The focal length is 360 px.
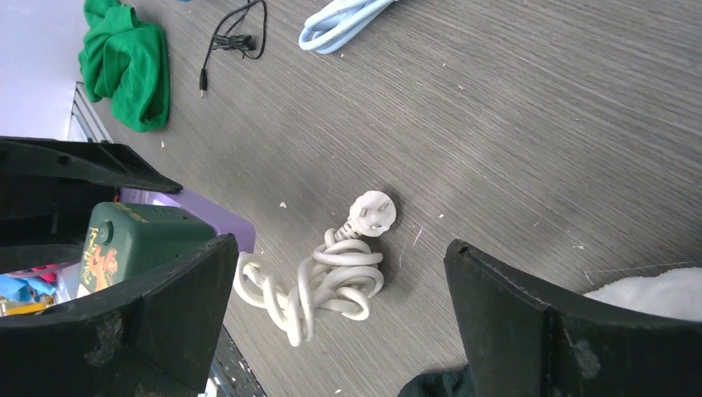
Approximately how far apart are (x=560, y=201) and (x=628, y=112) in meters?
0.057

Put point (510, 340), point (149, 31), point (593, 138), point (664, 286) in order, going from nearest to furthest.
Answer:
1. point (510, 340)
2. point (664, 286)
3. point (593, 138)
4. point (149, 31)

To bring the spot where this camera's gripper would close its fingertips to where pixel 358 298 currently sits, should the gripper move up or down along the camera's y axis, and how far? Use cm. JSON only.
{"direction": "down", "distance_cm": 5.2}

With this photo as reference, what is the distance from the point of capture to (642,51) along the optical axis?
0.606ft

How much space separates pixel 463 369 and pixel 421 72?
0.700 feet

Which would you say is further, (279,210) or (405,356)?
(279,210)

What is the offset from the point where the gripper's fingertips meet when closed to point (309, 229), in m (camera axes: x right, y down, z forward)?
(-0.033, 0.008, 0.196)

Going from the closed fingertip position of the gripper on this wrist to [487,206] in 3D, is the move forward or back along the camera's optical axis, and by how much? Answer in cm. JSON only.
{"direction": "forward", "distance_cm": 8.9}

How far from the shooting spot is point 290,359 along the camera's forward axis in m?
0.369

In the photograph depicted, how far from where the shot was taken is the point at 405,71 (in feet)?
0.896

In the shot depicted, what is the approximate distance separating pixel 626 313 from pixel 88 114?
90.9 centimetres

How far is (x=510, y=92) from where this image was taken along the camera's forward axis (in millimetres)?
226

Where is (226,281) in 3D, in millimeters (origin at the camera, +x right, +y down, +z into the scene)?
(-46, 30, 137)

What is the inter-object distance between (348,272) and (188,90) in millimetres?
362

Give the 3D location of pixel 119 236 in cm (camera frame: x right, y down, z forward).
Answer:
(-14.3, 2.1, 22.4)

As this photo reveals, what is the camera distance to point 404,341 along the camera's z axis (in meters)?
0.283

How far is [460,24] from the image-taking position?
0.244 metres

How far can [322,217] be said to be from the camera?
33.3cm

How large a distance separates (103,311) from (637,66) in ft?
0.823

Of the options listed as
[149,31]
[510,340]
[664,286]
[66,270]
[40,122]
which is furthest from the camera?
[66,270]

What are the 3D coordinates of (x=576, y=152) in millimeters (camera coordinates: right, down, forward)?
(133, -29, 205)

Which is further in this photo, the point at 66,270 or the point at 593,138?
the point at 66,270

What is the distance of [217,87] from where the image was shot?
1.422ft

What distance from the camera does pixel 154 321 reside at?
8.6cm

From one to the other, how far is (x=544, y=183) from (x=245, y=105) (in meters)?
0.313

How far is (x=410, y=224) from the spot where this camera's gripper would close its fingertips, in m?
0.137

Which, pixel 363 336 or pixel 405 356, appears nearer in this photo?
pixel 405 356
